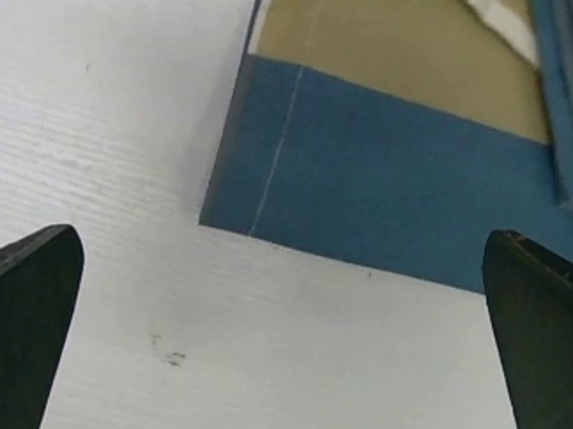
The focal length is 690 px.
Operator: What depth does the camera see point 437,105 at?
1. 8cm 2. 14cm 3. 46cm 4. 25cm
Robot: 4. 25cm
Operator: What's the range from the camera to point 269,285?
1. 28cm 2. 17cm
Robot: 1. 28cm
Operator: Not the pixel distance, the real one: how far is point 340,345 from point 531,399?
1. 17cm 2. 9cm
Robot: 1. 17cm
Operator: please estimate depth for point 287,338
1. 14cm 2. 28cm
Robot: 2. 28cm
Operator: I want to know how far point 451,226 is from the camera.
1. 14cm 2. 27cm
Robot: 2. 27cm
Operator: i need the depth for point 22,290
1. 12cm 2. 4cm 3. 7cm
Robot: 1. 12cm
